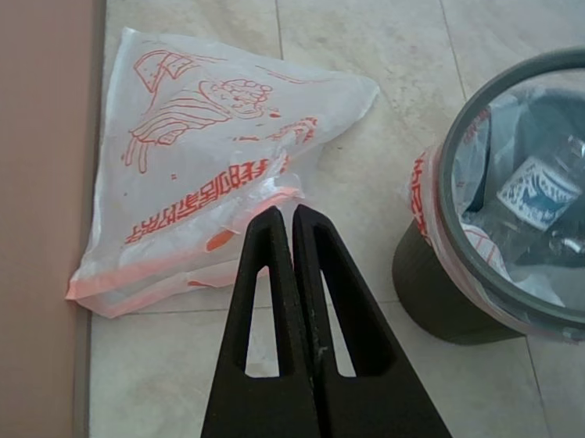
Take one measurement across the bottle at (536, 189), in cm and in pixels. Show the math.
True size ≈ 6.5 cm
Opposite edges: (517, 169), (561, 215)
Apparent size = √((561 − 517)² + (215 − 169)²) = 64 px
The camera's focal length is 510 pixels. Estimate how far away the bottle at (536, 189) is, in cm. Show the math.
Depth = focal length × true size ÷ apparent size = 510 × 6.5 ÷ 64 = 51.8 cm
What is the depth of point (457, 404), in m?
0.69
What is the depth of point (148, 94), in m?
0.71
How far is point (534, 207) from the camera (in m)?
0.53
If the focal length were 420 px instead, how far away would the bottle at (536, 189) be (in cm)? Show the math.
Depth = focal length × true size ÷ apparent size = 420 × 6.5 ÷ 64 = 42.7 cm
